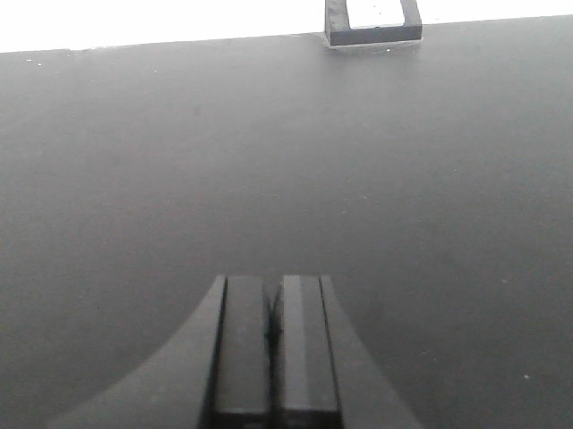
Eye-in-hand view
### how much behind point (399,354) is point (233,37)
Point (233,37) sits 545 mm further back.

